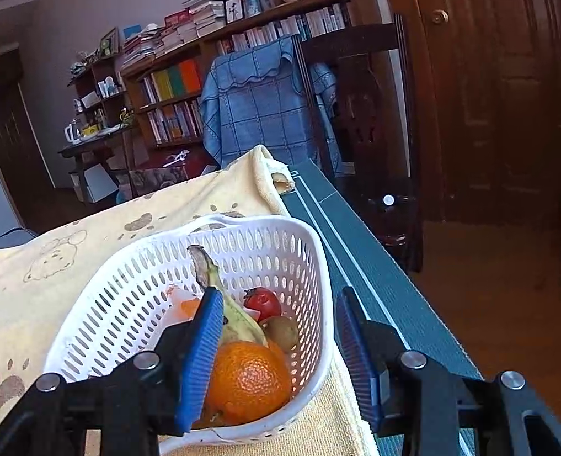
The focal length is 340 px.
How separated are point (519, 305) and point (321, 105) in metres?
1.005

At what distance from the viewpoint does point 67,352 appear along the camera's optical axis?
0.170 metres

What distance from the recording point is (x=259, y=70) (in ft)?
3.868

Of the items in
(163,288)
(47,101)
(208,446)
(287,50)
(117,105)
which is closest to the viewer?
(208,446)

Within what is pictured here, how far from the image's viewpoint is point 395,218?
0.896 meters

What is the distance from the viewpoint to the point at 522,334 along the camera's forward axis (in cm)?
83.7

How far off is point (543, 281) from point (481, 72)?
828 millimetres

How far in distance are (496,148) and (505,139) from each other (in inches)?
2.30

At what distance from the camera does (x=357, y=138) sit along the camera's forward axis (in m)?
1.157

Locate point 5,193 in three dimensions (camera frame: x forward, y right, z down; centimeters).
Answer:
(277.3, -296.9, -33.1)

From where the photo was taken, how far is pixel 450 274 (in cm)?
117.5

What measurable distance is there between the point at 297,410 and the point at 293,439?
2.79 inches

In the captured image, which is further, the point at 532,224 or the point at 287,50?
the point at 532,224

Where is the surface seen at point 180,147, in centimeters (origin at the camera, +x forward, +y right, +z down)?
(191.4, -59.1, -47.2)

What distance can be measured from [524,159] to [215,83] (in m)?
1.341

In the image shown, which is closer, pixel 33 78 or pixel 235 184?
pixel 235 184

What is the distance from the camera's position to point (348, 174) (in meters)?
1.244

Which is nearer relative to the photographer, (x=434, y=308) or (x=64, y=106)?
(x=434, y=308)

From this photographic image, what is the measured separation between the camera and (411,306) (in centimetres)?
23.5

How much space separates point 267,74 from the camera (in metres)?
1.168

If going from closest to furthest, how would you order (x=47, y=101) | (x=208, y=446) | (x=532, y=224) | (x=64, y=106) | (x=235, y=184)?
(x=208, y=446) → (x=235, y=184) → (x=532, y=224) → (x=64, y=106) → (x=47, y=101)

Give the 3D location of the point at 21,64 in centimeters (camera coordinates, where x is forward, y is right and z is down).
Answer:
(357.3, -392.3, -241.1)

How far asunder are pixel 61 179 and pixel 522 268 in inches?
208.48
